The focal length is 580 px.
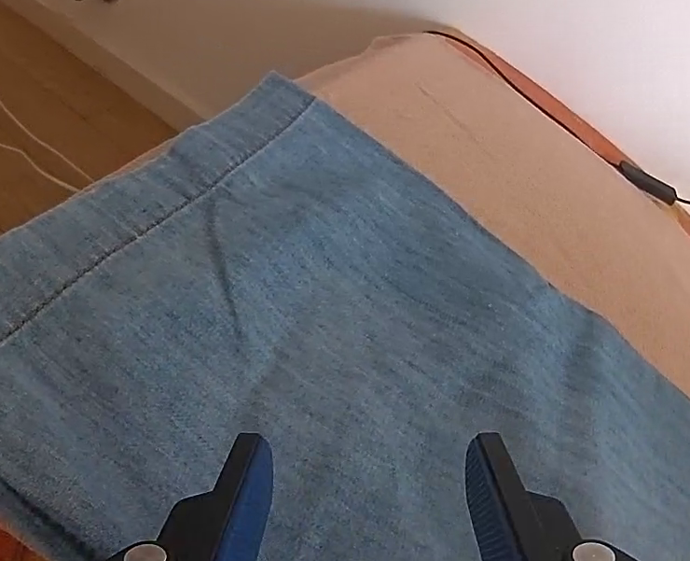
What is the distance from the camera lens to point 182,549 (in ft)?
0.251

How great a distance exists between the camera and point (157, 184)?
0.194 meters

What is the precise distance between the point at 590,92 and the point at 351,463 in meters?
0.521

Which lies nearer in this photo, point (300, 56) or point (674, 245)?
point (674, 245)

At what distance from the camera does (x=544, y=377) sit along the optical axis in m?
0.228

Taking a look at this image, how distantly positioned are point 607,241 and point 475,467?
0.995 feet

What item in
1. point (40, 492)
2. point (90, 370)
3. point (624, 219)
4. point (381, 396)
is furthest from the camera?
point (624, 219)

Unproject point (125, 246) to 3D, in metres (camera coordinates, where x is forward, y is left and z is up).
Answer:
(0.168, 0.067, 0.011)

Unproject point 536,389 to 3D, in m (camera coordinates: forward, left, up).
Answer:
(0.220, -0.077, -0.044)

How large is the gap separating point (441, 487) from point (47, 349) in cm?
12.4

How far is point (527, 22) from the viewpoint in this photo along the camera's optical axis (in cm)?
53.0

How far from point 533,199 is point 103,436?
0.952 ft

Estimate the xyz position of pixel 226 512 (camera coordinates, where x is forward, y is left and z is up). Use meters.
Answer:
(0.085, 0.019, -0.037)

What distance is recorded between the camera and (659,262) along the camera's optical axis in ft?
1.278

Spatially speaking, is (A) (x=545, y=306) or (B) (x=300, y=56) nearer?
(A) (x=545, y=306)

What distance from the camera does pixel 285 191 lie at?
0.739 feet

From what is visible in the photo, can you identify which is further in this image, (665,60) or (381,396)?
(665,60)

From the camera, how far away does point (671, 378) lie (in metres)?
0.290

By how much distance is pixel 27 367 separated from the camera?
12.7cm

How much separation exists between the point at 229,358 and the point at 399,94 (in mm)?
246

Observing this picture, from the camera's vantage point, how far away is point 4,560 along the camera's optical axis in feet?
0.351

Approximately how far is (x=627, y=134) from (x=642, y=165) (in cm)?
3.9

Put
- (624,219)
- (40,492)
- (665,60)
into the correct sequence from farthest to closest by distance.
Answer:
(665,60) > (624,219) > (40,492)
